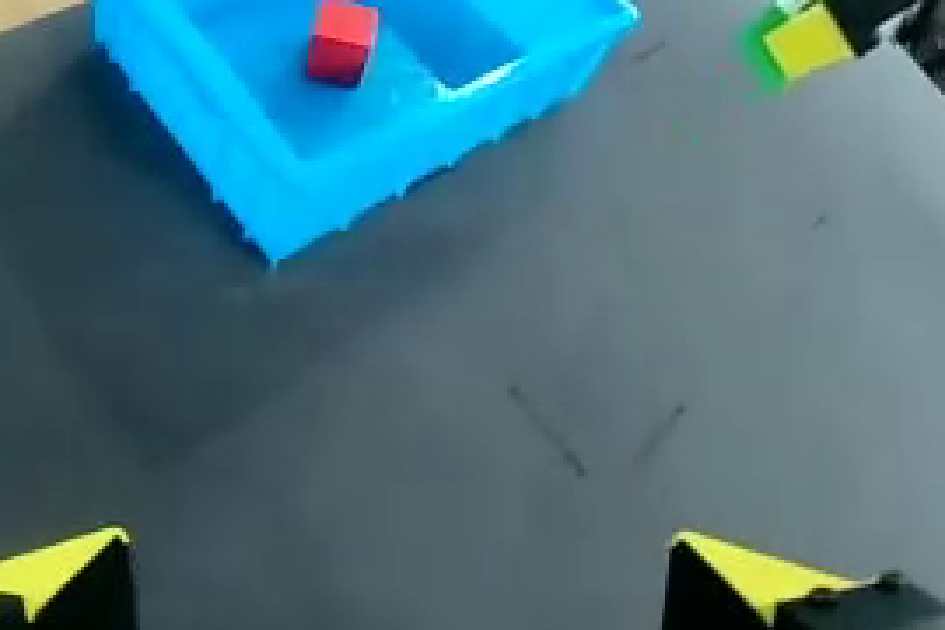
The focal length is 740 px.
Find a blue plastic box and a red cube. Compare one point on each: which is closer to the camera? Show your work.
Blue plastic box: at (260, 173), depth ≈ 26.4 cm
Red cube: at (348, 43), depth ≈ 33.3 cm
Depths: 26.4 < 33.3
Closer to the camera: blue plastic box
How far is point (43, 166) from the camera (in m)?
0.30
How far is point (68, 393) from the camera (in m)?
0.25
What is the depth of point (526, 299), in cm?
33.2
